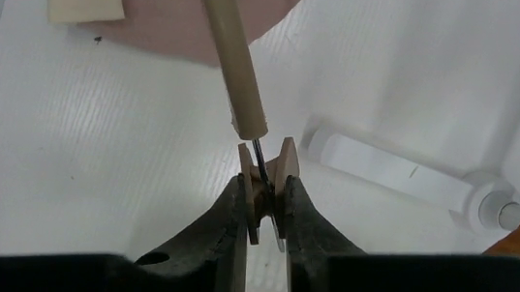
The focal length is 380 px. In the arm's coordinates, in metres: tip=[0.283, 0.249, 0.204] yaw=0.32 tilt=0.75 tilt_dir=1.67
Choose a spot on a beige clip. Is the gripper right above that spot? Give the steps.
Beige clip: pixel (282, 166)
Where the gripper would land: (269, 184)
Offset right in the picture ≈ 0.003 m
Offset up in the picture ≈ 0.007 m
Picture right, in the arm's axes = (cos(yaw), sin(yaw)) = (cos(0.32), sin(0.32)) = (0.949, 0.315)
Picture up, in the arm's axes = (-sin(yaw), cos(yaw)) = (-0.315, 0.949)
Move = offset right * picture right + offset up * picture up = 0.003 * (0.949, 0.315) + 0.007 * (-0.315, 0.949) = (0.001, 0.008) m
Target = tip + move = (0.283, 0.249) + (0.001, 0.008) = (0.284, 0.257) m
Length of the move = sqrt(0.001^2 + 0.008^2) = 0.008 m
Lined up (within 0.02 m)? 0.008 < 0.02, so yes
